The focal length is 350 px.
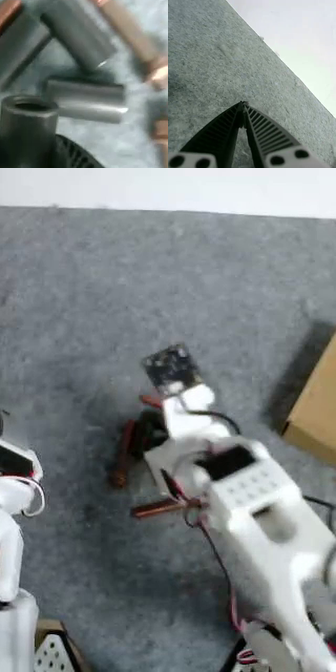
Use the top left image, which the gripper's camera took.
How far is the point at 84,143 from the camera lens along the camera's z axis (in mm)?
163

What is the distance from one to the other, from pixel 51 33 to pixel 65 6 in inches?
0.51

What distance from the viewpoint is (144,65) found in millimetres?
162

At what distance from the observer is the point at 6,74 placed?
0.149 metres

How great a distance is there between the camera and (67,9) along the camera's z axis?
0.506 feet

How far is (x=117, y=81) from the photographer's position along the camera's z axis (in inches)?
6.56

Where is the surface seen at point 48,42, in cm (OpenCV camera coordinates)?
(-1.6, -1.8, 15.6)

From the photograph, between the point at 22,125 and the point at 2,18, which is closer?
the point at 22,125

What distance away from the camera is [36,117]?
112 mm

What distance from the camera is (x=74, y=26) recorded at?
15.4cm

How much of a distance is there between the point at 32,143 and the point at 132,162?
0.066 meters

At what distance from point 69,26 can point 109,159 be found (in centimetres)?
6.3

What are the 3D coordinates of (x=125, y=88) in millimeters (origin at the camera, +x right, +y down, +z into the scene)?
(18, 2, 156)

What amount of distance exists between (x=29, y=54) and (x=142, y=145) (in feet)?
0.215

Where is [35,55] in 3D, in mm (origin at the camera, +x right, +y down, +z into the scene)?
(-21, -13, 155)

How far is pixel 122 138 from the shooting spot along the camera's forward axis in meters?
0.165

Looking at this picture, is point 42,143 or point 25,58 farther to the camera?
point 25,58

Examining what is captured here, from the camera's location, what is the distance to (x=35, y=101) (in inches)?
4.97

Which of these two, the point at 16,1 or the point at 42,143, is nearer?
the point at 42,143

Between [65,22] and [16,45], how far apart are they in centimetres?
2.3
